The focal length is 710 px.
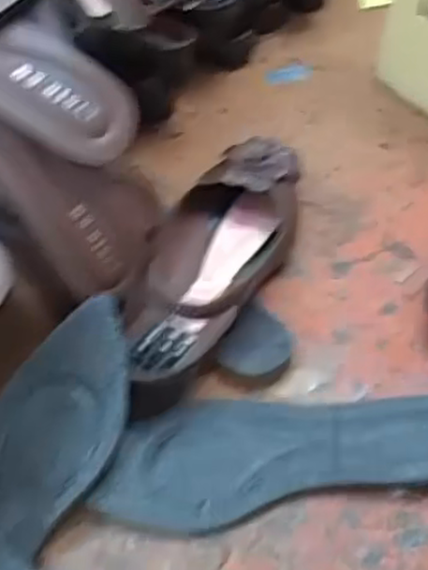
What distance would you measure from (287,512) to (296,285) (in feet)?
0.532

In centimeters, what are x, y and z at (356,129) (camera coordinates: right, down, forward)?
(12.8, -14.0, 63.5)

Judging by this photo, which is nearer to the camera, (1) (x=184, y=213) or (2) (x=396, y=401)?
(2) (x=396, y=401)

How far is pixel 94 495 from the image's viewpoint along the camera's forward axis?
0.409 meters

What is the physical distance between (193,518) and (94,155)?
21.1cm

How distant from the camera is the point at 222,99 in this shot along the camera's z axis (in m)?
0.668

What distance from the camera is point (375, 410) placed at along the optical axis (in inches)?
17.19

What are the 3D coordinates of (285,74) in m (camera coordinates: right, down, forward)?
(0.070, -0.207, 0.689)

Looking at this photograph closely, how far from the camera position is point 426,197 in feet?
1.865

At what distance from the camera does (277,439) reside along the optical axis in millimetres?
433

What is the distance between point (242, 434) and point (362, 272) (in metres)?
0.160

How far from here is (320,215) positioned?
1.846ft

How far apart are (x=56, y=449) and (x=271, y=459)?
0.126 meters

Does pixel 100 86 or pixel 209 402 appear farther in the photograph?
pixel 209 402

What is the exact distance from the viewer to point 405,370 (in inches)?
18.57

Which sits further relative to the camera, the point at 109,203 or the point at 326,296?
the point at 326,296

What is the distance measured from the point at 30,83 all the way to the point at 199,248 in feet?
0.650

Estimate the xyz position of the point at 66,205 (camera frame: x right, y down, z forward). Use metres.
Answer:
(-0.083, -0.045, 0.397)

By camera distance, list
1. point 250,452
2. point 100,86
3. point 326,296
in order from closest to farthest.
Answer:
point 100,86 < point 250,452 < point 326,296

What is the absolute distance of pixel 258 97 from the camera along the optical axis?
668 millimetres

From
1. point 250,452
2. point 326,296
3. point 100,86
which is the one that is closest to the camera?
point 100,86

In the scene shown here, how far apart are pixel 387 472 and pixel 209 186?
242 millimetres

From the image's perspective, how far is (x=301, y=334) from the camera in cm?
48.6
